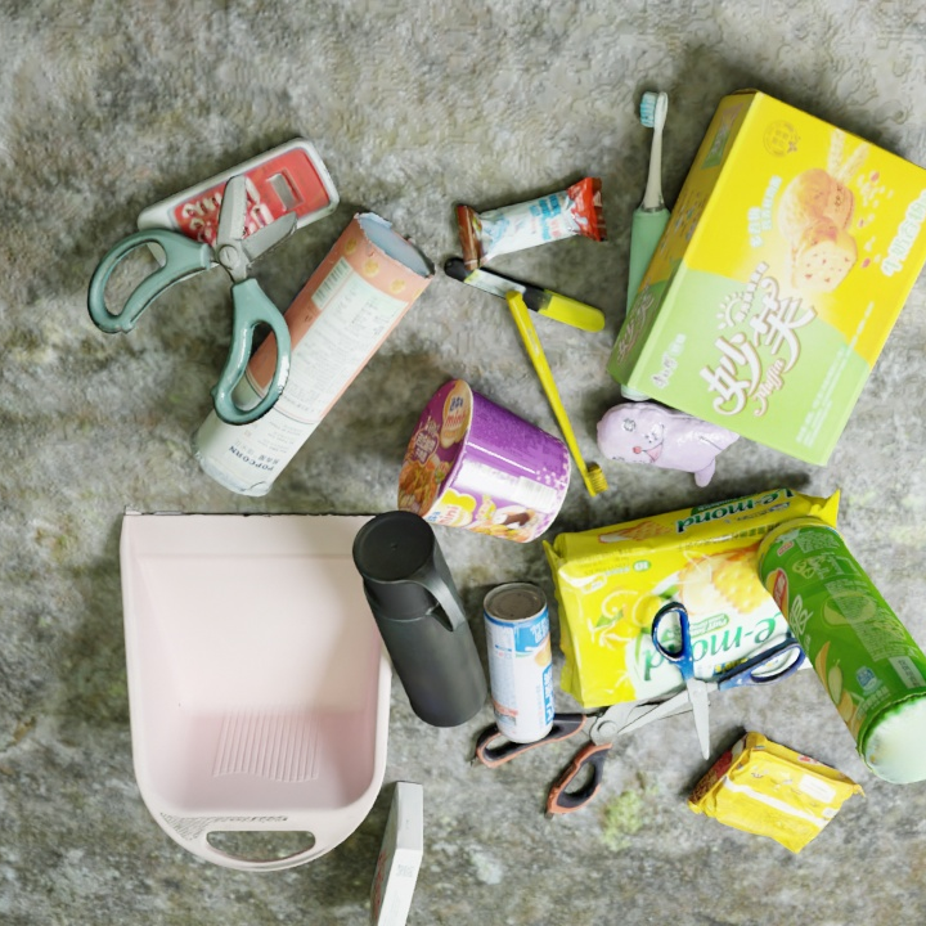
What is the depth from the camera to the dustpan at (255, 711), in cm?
94.9
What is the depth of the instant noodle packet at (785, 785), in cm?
109.4
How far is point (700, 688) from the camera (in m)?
0.949
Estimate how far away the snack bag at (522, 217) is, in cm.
82.2
